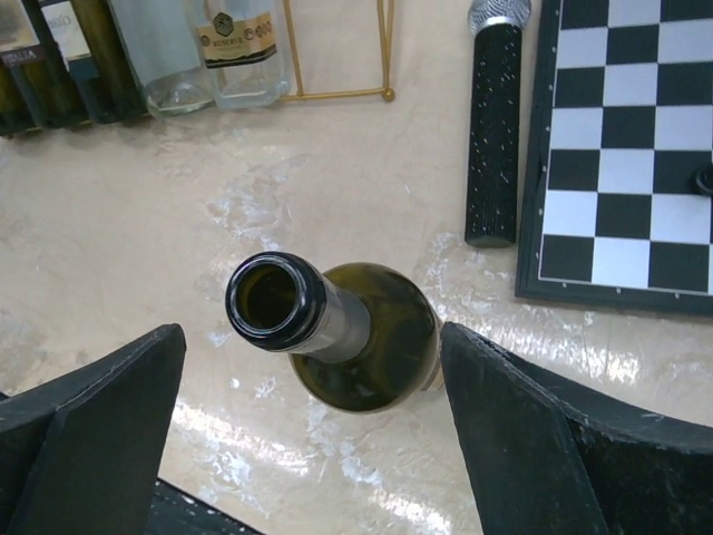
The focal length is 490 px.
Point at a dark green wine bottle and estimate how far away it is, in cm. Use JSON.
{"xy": [86, 44], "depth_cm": 46.8}
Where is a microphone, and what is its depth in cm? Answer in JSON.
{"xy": [502, 32], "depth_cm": 39.9}
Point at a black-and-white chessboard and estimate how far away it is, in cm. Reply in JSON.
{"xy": [656, 86], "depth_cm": 36.8}
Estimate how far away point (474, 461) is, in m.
0.12
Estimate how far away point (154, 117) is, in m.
0.56
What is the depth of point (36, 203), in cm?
58.8
